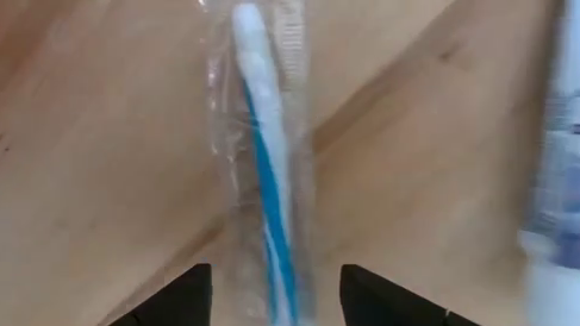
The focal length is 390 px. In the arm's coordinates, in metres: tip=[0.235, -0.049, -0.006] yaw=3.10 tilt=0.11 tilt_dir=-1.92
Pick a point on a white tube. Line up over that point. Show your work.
White tube: at (568, 204)
Where the gripper would land: (276, 275)
Gap right in the picture ≈ 0.072 m
Gap up in the picture ≈ 0.024 m
Picture right, in the arm's axes = (cos(yaw), sin(yaw)) = (cos(3.10), sin(3.10)) = (-0.999, 0.042)
Picture up, in the arm's axes = (-sin(yaw), cos(yaw)) = (-0.042, -0.999)
Move = gap right × picture right + gap up × picture up = 0.072 × (-0.999, 0.042) + 0.024 × (-0.042, -0.999) = (-0.073, -0.021) m
Target = tip + move = (0.235, -0.049) + (-0.073, -0.021) = (0.162, -0.070) m
Length of the move = √((-0.073)² + (-0.021)²) = 0.076 m
Lined up to begin with (within 0.02 m)? 0.076 ≥ 0.02, so no
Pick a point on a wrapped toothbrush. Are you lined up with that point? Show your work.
Wrapped toothbrush: at (264, 204)
Where the gripper would land: (276, 275)
Gap right in the picture ≈ -0.004 m
Gap up in the picture ≈ 0.022 m
Picture right, in the arm's axes = (cos(yaw), sin(yaw)) = (cos(3.10), sin(3.10)) = (-0.999, 0.042)
Picture up, in the arm's axes = (-sin(yaw), cos(yaw)) = (-0.042, -0.999)
Move = gap right × picture right + gap up × picture up = -0.004 × (-0.999, 0.042) + 0.022 × (-0.042, -0.999) = (0.003, -0.022) m
Target = tip + move = (0.235, -0.049) + (0.003, -0.022) = (0.238, -0.071) m
Length of the move = √(0.003² + (-0.022)²) = 0.022 m
Lined up (within 0.02 m)? 0.022 ≥ 0.02, so no
